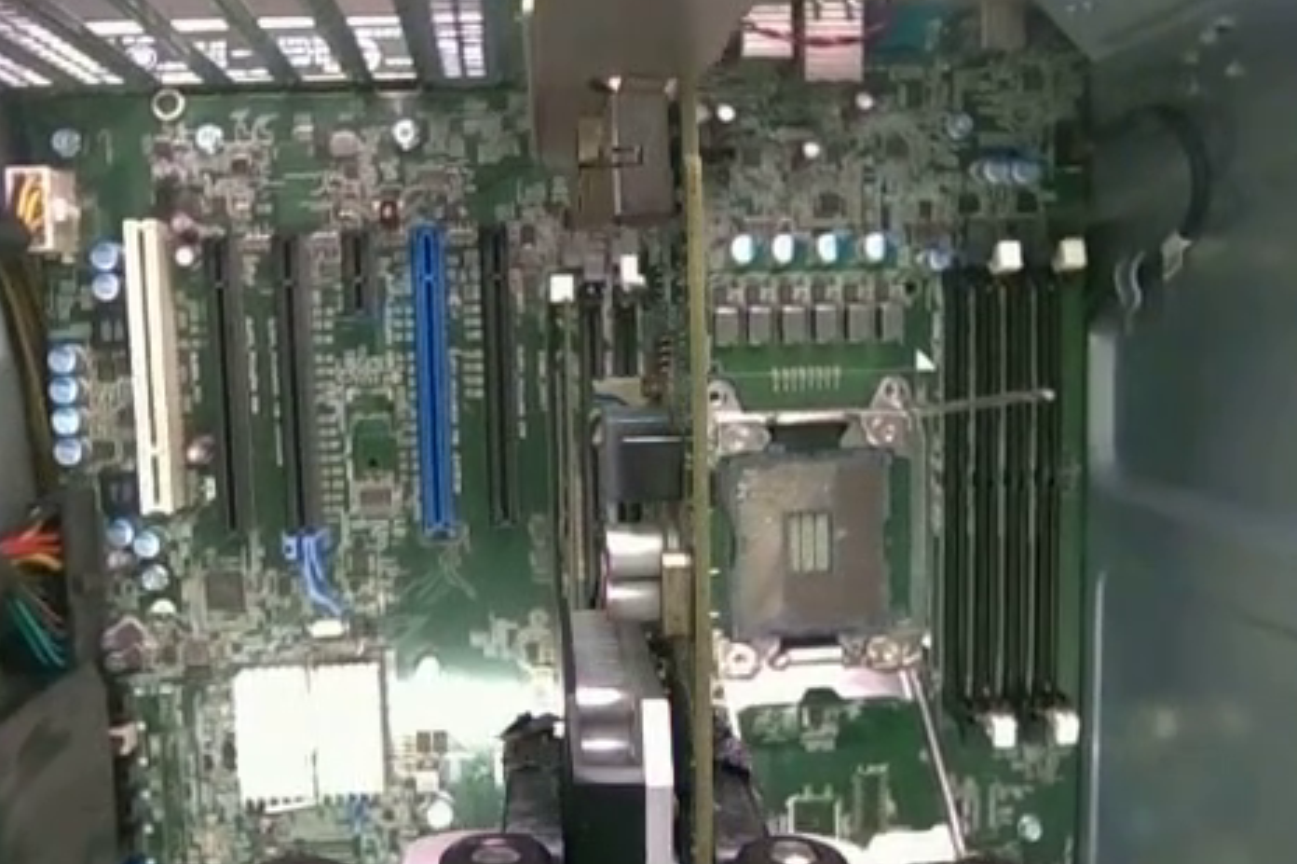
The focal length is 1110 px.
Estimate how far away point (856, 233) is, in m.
0.339
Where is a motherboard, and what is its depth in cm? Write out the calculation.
Position in the image: (345, 348)
Edges: (69, 476), (1080, 433)
Apparent span = sqrt((1080 - 69)**2 + (476 - 433)**2) = 1012 px
Real span ~ 31.3 cm
Distance = focal length * real span / apparent span = 1110 * 31.3 / 1012 = 34.3 cm
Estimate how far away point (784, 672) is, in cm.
34.1
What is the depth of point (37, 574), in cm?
30.4
